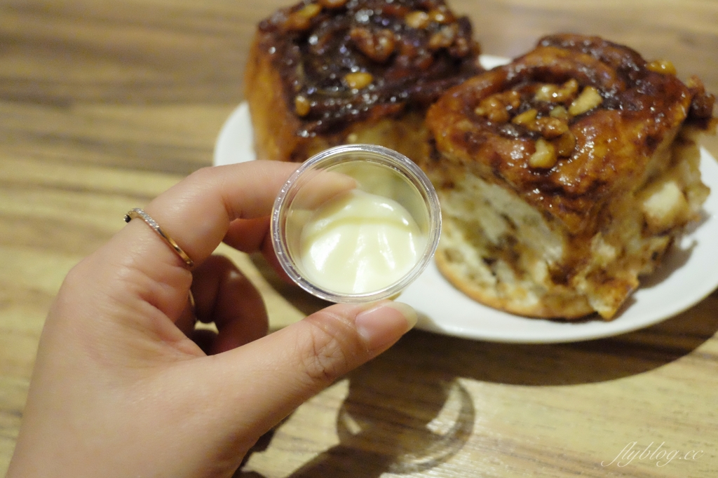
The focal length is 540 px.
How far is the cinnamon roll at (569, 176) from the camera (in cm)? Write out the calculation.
Edge pixels: (425, 123), (713, 123)
True size ≈ 11.5 cm
Size in pixels = 713 − 425 = 288 px
Depth = focal length × true size / size in pixels = 540 × 11.5 / 288 = 21.6 cm
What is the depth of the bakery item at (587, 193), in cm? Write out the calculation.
Edge pixels: (425, 122), (715, 122)
True size ≈ 11.6 cm
Size in pixels = 715 − 425 = 290 px
Depth = focal length × true size / size in pixels = 540 × 11.6 / 290 = 21.6 cm
